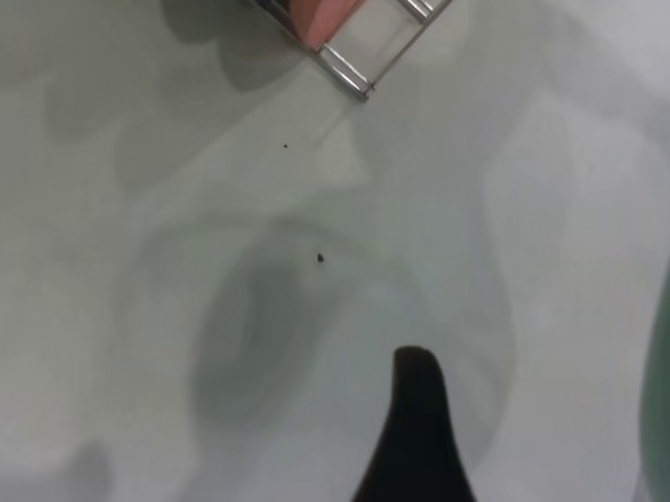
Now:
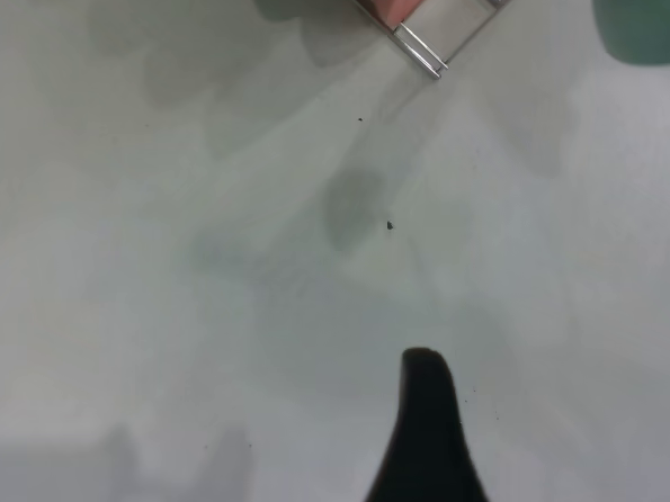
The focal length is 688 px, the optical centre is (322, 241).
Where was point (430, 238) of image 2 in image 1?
[363, 268]
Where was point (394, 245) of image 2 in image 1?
[325, 277]
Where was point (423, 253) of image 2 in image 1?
[356, 285]
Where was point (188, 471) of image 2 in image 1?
out of view
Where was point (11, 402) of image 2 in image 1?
out of view
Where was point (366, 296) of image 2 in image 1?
[297, 335]
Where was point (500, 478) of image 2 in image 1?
out of view
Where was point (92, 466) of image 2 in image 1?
out of view
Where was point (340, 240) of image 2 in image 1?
[268, 276]
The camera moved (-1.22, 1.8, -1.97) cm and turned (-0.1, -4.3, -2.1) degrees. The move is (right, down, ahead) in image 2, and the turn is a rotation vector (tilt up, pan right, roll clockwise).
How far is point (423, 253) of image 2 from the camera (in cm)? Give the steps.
Same point in image 1: (356, 285)
Lens distortion: small
Corrected for the turn = (356, 285) rotated by (0.1, 4.3, 2.1) degrees = (406, 286)
Shift in y = 286 - 253 = 33 px
Pixels from centre = 286 - 241 = 45 px
Depth = (focal length * move down - pixels from centre * move ahead) / shift = (688 * 1.8 - 45 * (-1.97)) / 33 = (1238.4 - (-88.65)) / 33 = 1327.05 / 33 = 40.2 cm
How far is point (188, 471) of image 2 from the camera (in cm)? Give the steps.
Same point in image 1: out of view, so can't triangulate
Depth: about 31.0 cm
